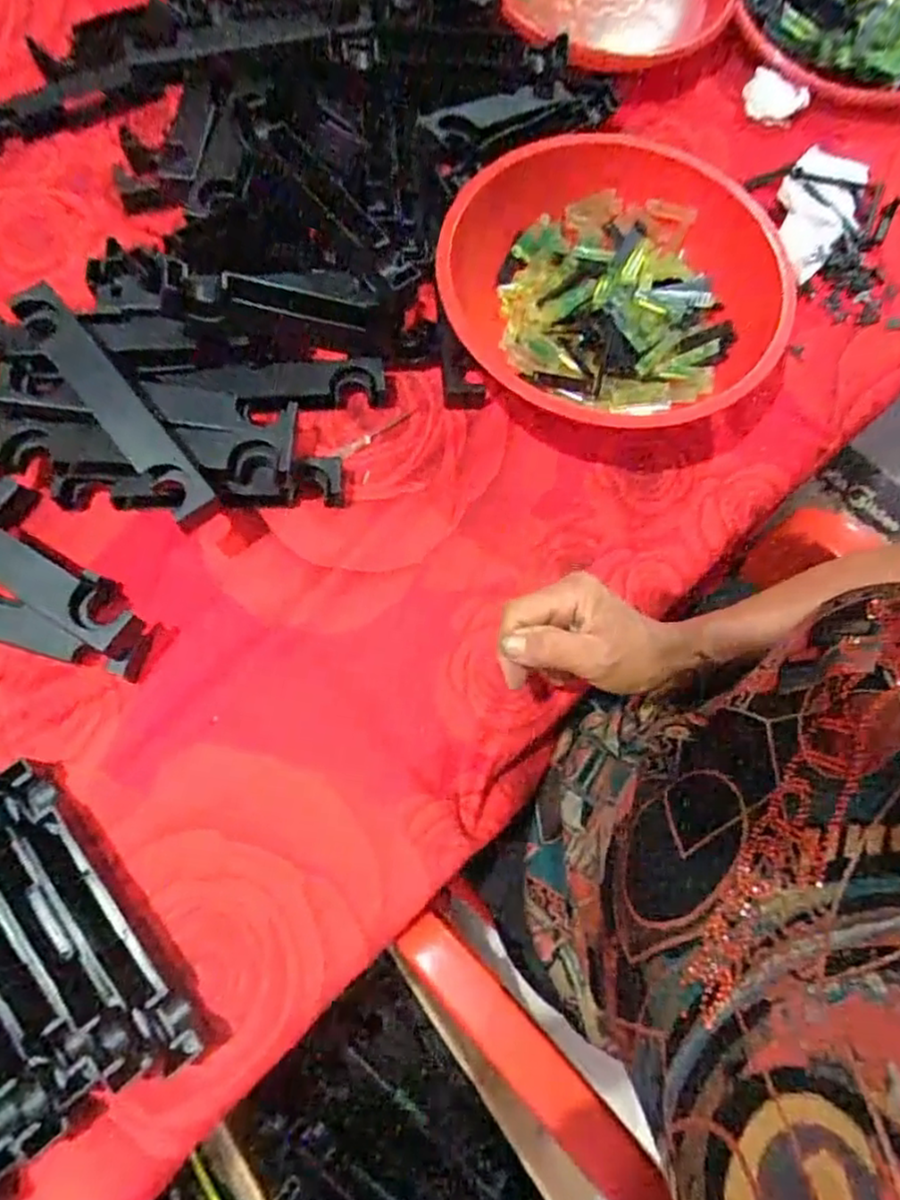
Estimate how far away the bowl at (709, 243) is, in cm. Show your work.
Edge pixels: (436, 281), (796, 281)
Actual size ≈ 26.6 cm
Size in the image = 796 - 436 = 360 px
Focal length ≈ 690 px
Distance = focal length * actual size / size in the image = 690 * 26.6 / 360 = 51.0 cm
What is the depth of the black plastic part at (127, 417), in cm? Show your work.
Edge pixels: (23, 292), (201, 512)
Actual size ≈ 18.0 cm
Size in the image = sqrt((201 - 23)^2 + (512 - 292)^2) = 283 px
Distance = focal length * actual size / size in the image = 690 * 18.0 / 283 = 43.9 cm
